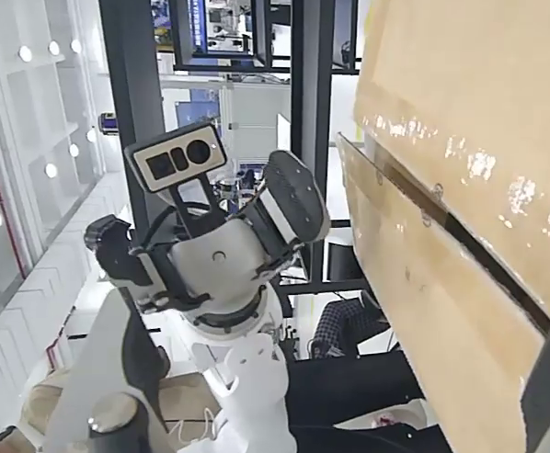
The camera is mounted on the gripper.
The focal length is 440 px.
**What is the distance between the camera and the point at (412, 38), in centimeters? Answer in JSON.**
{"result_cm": 22.3}

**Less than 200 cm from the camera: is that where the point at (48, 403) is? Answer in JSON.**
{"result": true}

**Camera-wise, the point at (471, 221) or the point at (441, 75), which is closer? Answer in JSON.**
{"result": "point at (471, 221)"}

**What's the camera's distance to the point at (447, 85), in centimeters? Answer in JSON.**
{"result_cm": 18.1}

